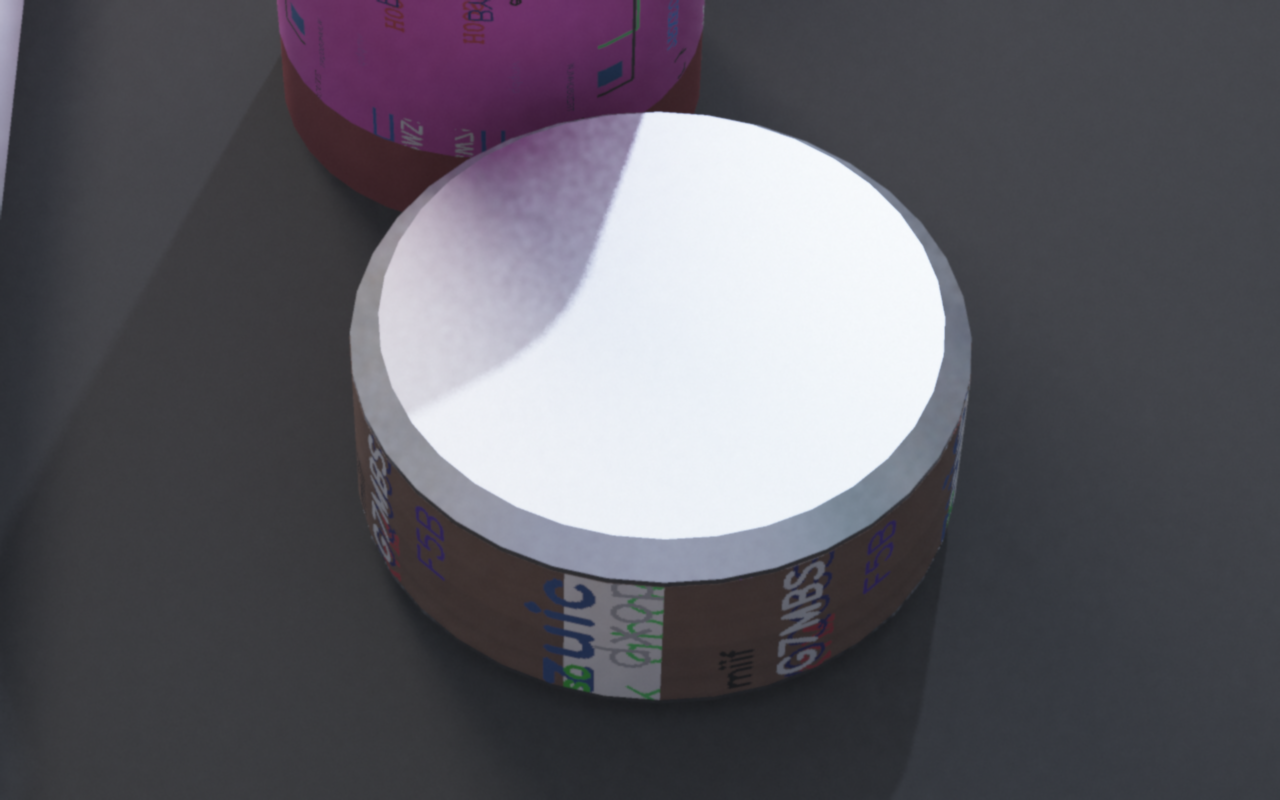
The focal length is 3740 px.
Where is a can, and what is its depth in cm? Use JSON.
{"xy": [658, 405], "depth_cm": 49.7}
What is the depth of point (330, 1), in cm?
54.2
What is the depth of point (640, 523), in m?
0.485
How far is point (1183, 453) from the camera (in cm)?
53.9
